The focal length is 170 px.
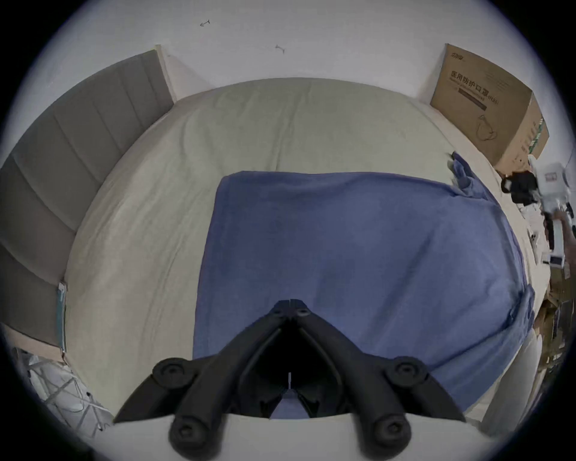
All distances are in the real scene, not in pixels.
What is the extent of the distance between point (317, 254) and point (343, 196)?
0.292 feet

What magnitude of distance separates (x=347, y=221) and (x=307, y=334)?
151 millimetres

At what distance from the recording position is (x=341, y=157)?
0.254m

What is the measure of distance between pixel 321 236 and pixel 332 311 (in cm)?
8.1

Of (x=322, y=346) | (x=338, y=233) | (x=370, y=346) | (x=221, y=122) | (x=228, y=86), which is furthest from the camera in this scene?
(x=228, y=86)

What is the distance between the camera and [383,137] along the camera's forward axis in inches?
11.71

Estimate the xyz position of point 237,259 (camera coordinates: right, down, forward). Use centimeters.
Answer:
(-5.5, 3.0, 17.6)

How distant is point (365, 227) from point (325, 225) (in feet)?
0.164

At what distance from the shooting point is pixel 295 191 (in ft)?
0.717

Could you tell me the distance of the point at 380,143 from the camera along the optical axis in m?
0.282

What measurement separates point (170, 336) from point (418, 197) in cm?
38.1

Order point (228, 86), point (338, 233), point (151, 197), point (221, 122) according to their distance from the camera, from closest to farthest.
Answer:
point (338, 233) < point (151, 197) < point (221, 122) < point (228, 86)

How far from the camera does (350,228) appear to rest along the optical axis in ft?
0.627

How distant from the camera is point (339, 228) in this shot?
19.1cm

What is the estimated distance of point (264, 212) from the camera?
8.00 inches

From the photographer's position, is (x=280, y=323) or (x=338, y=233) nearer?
(x=280, y=323)

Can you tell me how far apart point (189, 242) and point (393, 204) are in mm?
273

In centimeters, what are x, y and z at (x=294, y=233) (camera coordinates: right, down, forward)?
(0.6, 0.3, 18.9)

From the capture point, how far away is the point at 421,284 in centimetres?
15.3

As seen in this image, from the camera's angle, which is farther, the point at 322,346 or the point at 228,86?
the point at 228,86

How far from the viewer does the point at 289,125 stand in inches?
12.32

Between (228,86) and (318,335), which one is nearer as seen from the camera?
(318,335)

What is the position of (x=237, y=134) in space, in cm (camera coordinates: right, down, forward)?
(-10.4, -19.8, 30.4)
